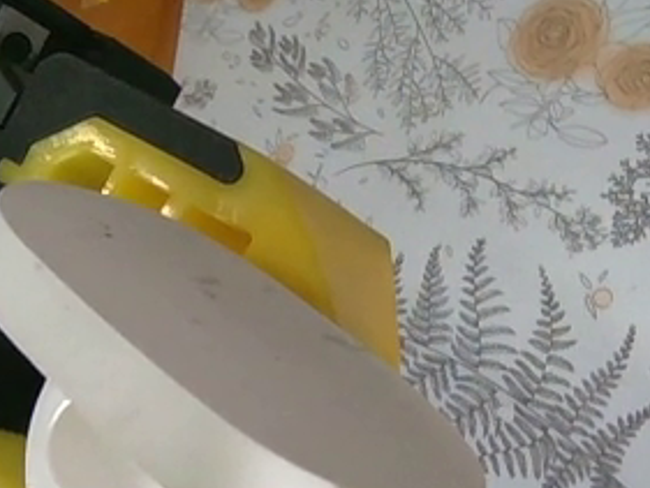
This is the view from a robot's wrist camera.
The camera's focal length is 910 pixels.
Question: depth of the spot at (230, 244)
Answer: approx. 12.7 centimetres

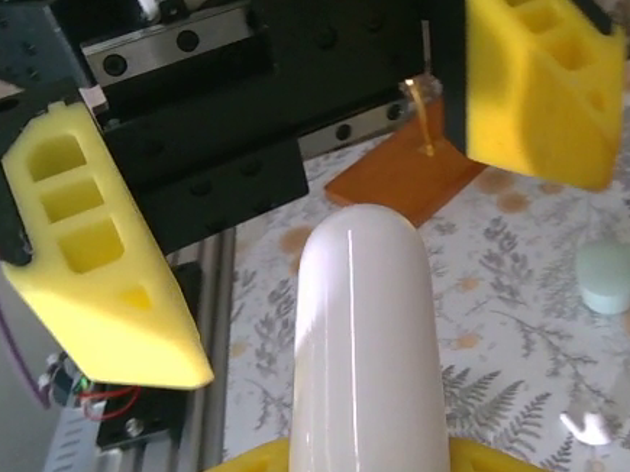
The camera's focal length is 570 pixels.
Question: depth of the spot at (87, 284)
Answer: approx. 10.5 centimetres

